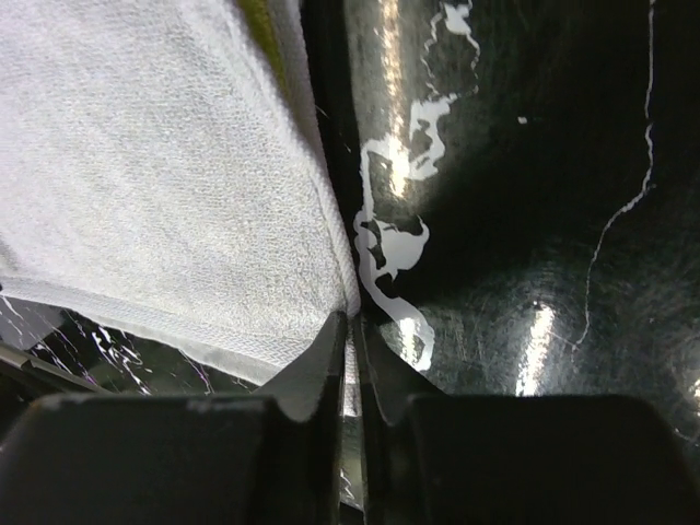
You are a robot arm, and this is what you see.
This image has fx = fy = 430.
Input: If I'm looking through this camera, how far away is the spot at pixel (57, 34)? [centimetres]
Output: 12.7cm
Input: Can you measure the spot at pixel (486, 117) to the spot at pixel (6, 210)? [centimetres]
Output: 23.2cm
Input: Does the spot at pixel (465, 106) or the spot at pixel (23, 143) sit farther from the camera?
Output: the spot at pixel (23, 143)
